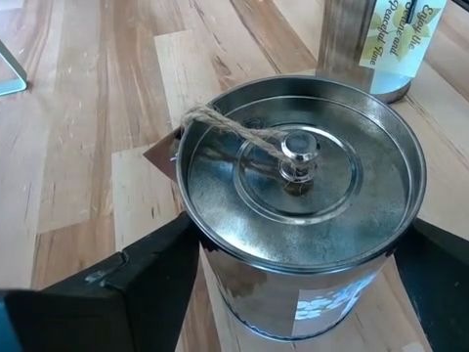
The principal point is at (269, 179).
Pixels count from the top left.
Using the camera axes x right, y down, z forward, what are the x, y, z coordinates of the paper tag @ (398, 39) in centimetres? [7.8, -8.3, 18.9]
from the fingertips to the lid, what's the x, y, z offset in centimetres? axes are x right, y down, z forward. [0.2, -0.7, -2.0]
